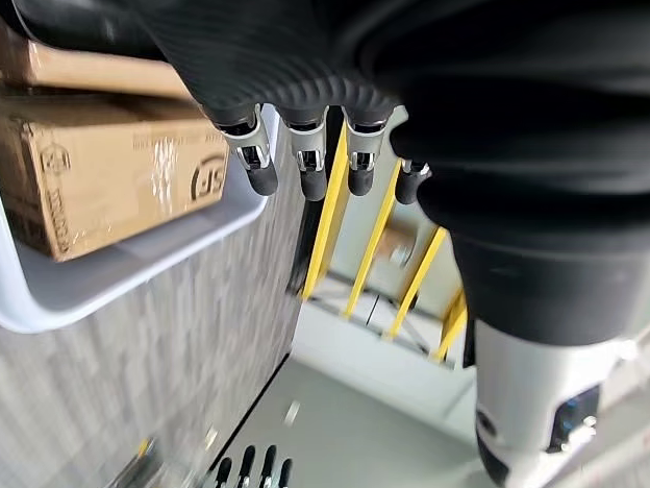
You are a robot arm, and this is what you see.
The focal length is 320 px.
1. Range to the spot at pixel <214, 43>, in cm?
Roughly 7.3 centimeters.
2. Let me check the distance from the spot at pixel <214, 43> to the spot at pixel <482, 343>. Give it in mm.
Roughly 86 millimeters.
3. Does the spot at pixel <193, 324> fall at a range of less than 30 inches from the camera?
No.
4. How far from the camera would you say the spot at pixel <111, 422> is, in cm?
Roughly 100.0 centimeters.
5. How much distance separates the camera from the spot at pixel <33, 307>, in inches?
Roughly 11.0 inches.
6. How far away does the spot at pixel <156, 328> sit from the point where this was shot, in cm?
Roughly 102.1 centimeters.
